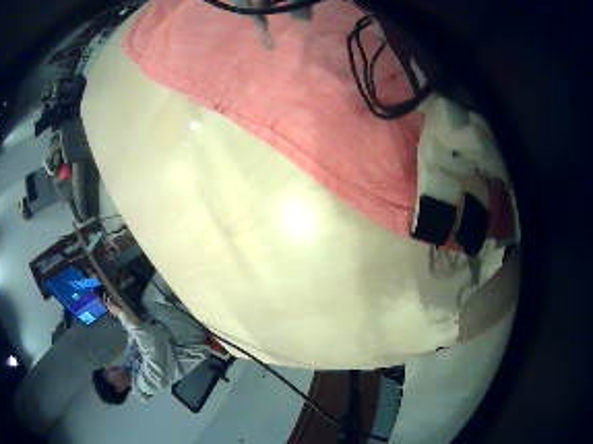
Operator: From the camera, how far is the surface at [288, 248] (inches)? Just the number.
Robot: 4.6
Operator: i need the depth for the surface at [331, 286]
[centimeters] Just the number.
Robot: 12.0
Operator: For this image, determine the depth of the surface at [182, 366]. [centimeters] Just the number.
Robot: 48.4
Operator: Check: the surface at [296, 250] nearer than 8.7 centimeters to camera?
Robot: no
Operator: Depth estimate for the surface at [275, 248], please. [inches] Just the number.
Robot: 4.7
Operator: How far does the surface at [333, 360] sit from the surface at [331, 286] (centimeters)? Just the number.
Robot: 13.3
